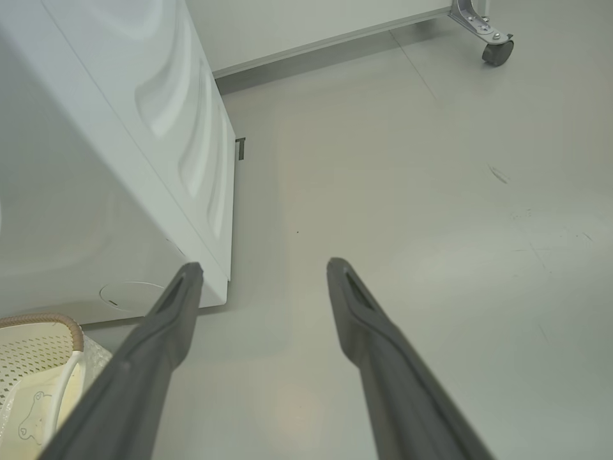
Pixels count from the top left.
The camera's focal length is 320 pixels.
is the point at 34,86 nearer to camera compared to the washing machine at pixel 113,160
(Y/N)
Y.

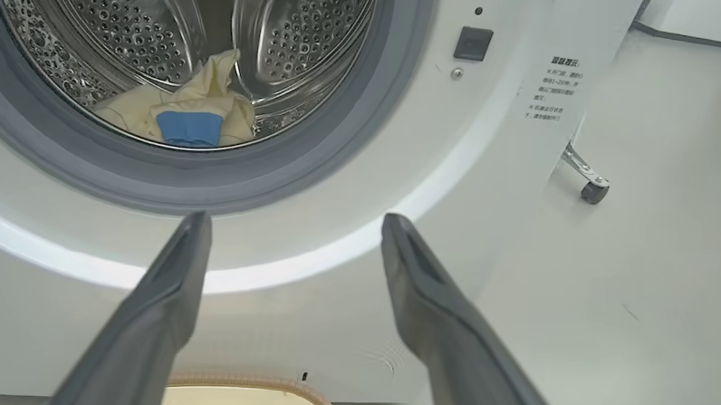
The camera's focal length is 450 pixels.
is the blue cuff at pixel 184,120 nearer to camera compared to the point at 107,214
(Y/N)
N.

